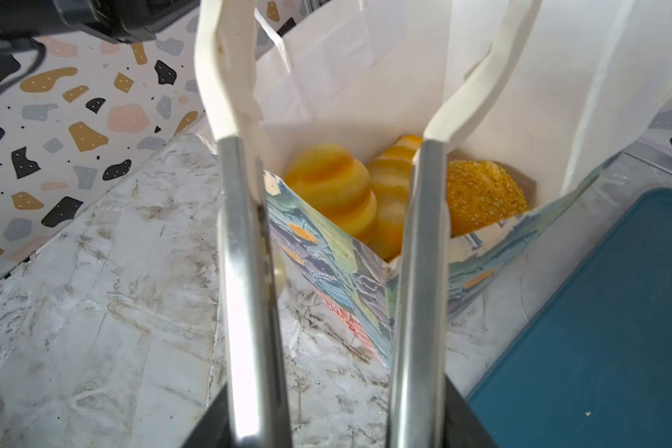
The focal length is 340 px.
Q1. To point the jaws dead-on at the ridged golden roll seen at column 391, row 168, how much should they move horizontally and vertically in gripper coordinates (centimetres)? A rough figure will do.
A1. right: 5 centimetres, down: 3 centimetres

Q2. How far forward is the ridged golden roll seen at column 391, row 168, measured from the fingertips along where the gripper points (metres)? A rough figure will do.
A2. 0.20 metres

